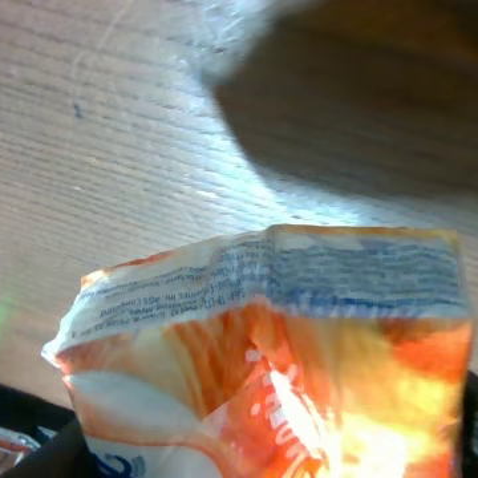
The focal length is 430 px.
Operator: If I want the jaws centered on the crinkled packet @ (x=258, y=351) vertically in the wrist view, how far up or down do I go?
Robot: Up: 1.1 inches.
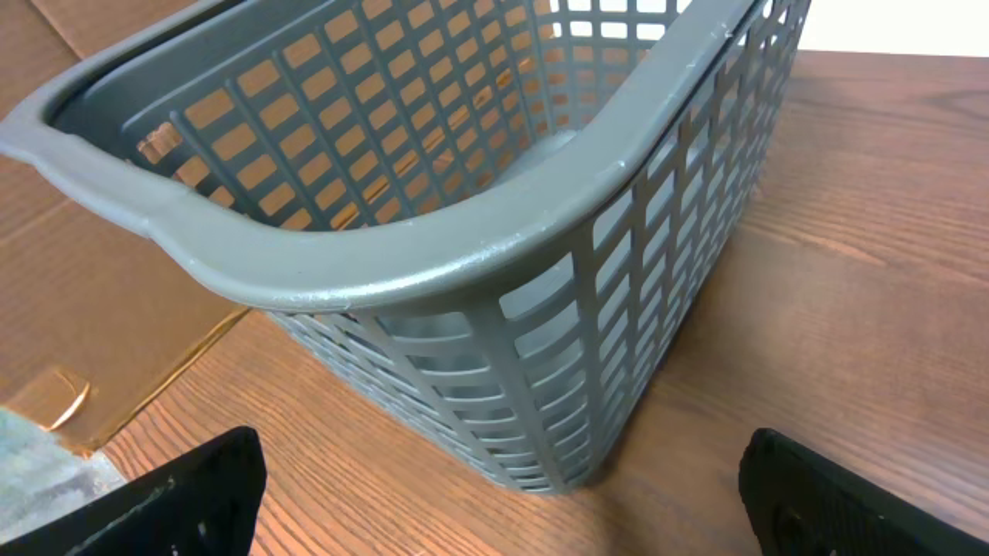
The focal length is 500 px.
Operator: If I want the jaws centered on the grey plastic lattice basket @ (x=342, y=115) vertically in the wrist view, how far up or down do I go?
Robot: Up: 0.8 inches.
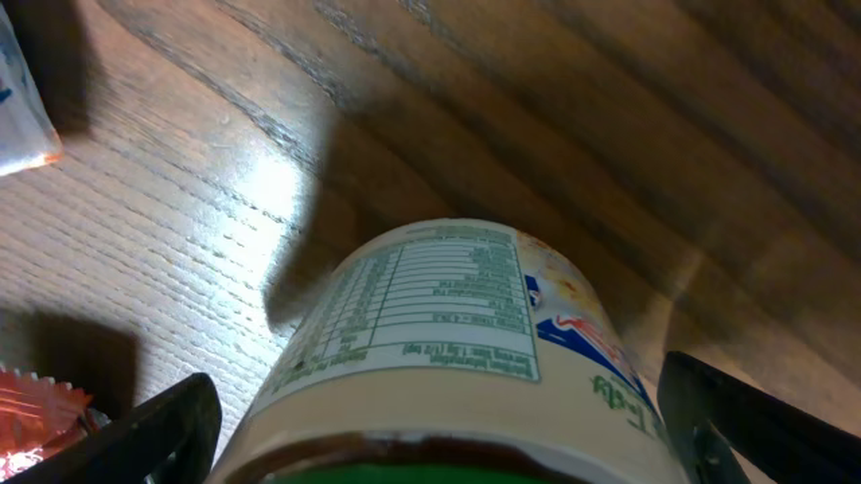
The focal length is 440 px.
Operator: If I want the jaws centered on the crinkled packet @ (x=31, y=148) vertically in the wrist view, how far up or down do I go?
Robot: Up: 2.0 inches.
